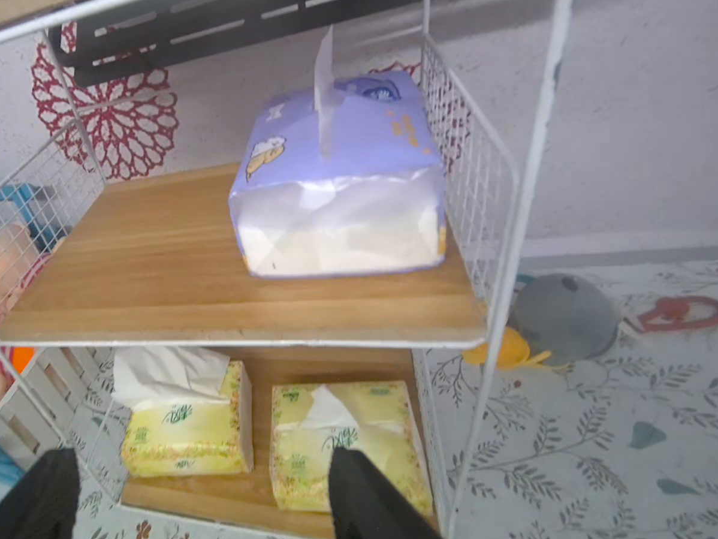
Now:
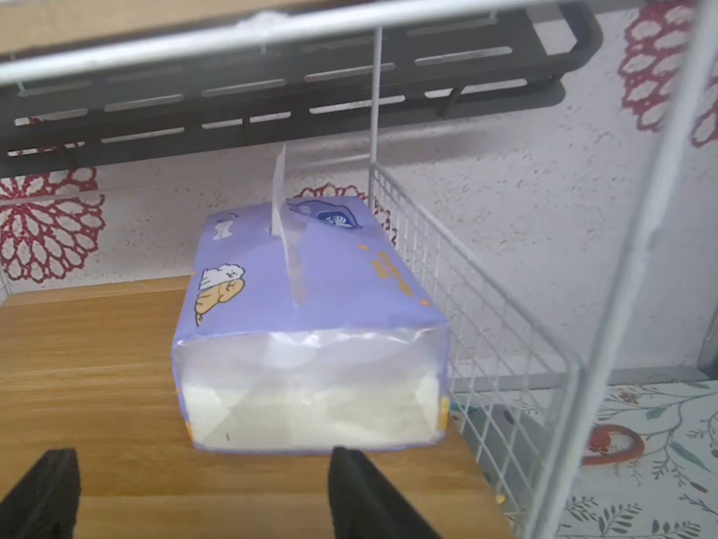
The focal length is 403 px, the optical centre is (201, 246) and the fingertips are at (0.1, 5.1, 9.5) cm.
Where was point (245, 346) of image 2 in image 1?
[283, 194]
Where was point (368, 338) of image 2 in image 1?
[374, 180]
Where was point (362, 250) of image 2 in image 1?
[387, 116]
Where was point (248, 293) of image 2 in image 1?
[286, 155]
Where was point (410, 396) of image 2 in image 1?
[413, 226]
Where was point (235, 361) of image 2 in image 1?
[276, 206]
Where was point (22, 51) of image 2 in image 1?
out of view
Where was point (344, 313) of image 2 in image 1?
[360, 163]
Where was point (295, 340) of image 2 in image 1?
[319, 186]
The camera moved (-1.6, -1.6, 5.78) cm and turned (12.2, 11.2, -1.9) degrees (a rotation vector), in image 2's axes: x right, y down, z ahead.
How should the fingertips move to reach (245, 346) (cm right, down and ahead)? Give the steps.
In image 1: (283, 194)
Lens distortion: small, but non-square pixels can throw off triangulation
Depth ≈ 15.1 cm
Right of the camera ≈ 1.7 cm
Down from the camera ≈ 3.5 cm
Offset = (right, down, depth) − fingertips = (1.7, 3.5, 15.1) − (0.1, 5.1, 9.5) = (1.6, -1.6, 5.6) cm
Is that point where the fingertips would close? no
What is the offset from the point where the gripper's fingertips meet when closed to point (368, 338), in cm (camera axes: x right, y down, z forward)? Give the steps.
In image 1: (374, 180)
Lens distortion: small
Corrected for the turn = (374, 180) rotated by (-12.2, -11.2, 1.9) degrees = (286, 272)
Shift in x = 286 − 368 = -82 px
Pixels from centre = 286 − 201 = 85 px
Depth = (focal length × move right − pixels from centre × move ahead) ÷ shift = (403 × (-1.6) − 85 × 5.78) ÷ (-82) = (-644.8 − 491.3) ÷ (-82) = -1136.1 ÷ (-82) = 13.9 cm
Right of the camera ≈ 5.8 cm
Down from the camera ≈ 3.0 cm
Offset = (right, down, depth) − fingertips = (5.8, 3.0, 13.9) − (0.1, 5.1, 9.5) = (5.7, -2.1, 4.4) cm
Is that point where the fingertips would close? no
